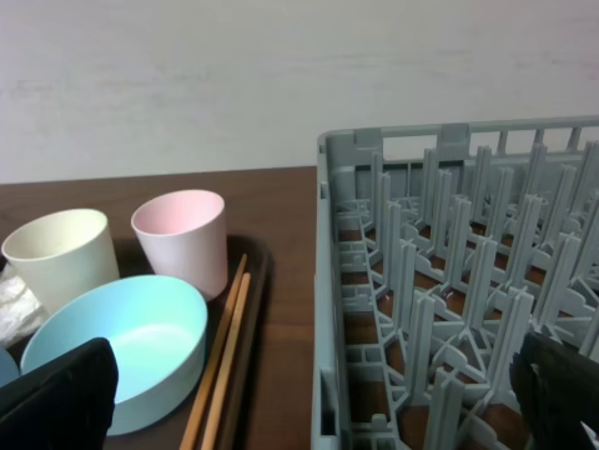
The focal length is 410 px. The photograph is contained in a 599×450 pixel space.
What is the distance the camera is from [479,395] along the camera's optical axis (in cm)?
24.9

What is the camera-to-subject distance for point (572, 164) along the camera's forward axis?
0.410m

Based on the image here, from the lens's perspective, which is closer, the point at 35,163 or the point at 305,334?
the point at 305,334

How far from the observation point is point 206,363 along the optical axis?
306mm

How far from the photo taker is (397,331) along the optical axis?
304 mm

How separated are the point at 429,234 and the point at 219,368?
26.5 centimetres

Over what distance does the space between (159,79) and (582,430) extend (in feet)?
2.010

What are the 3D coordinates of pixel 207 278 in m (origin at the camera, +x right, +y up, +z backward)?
(-0.081, -0.047, -0.361)

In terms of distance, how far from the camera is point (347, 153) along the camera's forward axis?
461 millimetres

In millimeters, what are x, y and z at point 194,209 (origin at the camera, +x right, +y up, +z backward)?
(-98, 15, -379)

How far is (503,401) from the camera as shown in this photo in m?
0.248

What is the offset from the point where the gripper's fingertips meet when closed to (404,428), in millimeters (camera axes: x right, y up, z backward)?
(63, -90, -152)

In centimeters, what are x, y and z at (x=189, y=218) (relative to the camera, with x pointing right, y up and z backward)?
(-10.3, 0.6, -38.1)

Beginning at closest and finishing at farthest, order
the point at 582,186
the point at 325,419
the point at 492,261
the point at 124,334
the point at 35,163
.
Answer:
the point at 325,419
the point at 492,261
the point at 124,334
the point at 582,186
the point at 35,163

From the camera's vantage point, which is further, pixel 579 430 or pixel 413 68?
pixel 413 68

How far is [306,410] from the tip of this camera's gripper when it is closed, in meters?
0.193

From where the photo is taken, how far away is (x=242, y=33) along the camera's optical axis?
0.538 metres

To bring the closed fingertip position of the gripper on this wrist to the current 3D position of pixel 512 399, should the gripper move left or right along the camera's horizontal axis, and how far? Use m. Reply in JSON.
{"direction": "right", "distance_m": 0.128}

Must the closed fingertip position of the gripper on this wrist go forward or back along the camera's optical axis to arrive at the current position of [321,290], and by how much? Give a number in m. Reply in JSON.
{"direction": "forward", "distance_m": 0.126}

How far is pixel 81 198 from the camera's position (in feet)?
1.947

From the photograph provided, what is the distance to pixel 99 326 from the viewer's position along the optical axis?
320 millimetres

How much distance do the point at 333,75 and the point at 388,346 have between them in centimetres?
39.5

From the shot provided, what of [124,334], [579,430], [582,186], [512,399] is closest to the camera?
[579,430]

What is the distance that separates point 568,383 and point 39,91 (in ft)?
2.323

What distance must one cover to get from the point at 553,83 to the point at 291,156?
0.381 metres

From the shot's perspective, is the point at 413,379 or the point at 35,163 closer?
the point at 413,379

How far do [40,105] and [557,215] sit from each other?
0.683 m
